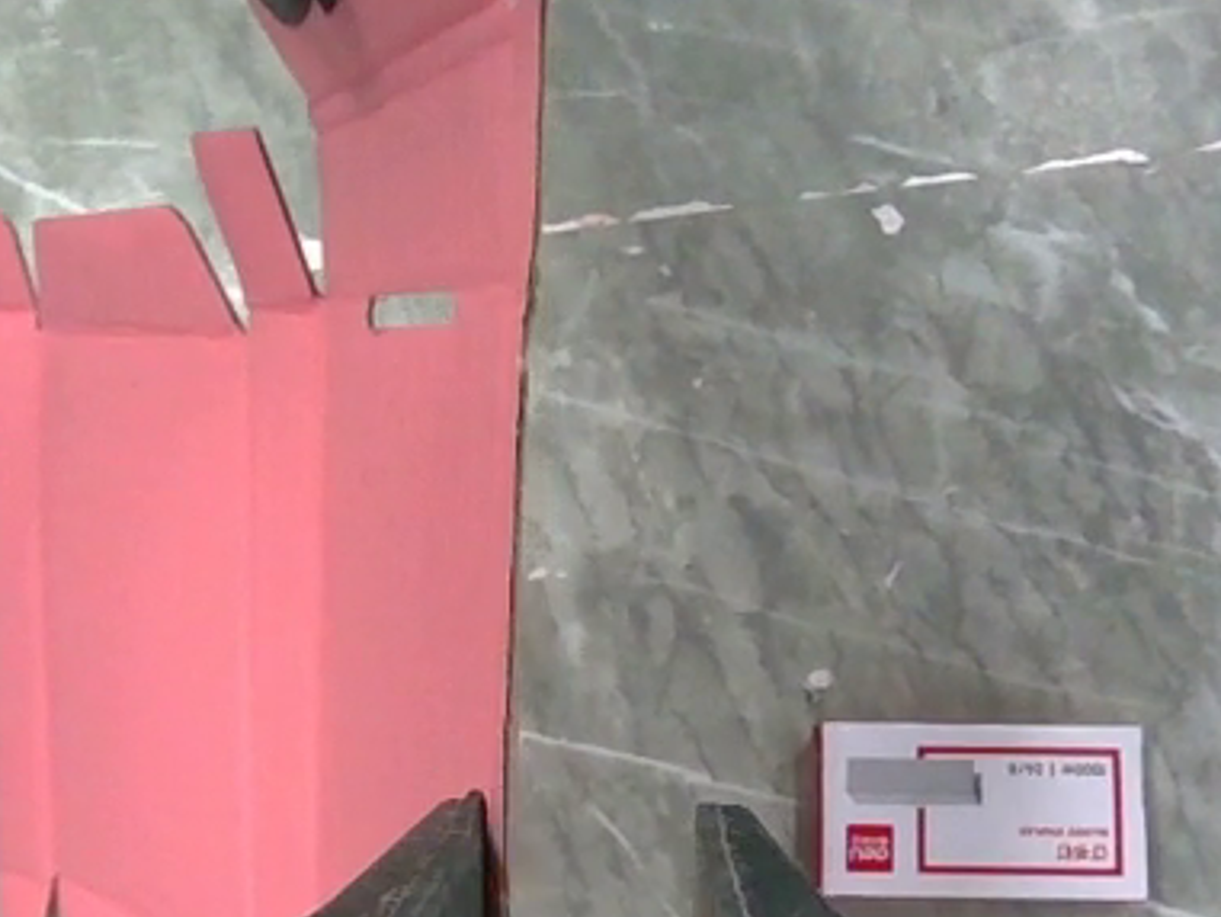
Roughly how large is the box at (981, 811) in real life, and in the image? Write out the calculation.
Actual span ~ 6.7 cm
Edges: (820, 809), (1141, 814)
Span in pixels = sqrt((1141 - 820)**2 + (814 - 809)**2) = 321 px
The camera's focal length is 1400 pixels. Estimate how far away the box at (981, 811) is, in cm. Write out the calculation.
Depth = focal length * actual span / span in pixels = 1400 * 6.7 / 321 = 29.2 cm
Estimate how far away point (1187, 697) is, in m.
0.31
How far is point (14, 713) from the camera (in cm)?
31.0
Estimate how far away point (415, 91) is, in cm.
16.8
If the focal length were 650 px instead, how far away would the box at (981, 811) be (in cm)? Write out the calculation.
Depth = focal length * actual span / span in pixels = 650 * 6.7 / 321 = 13.6 cm
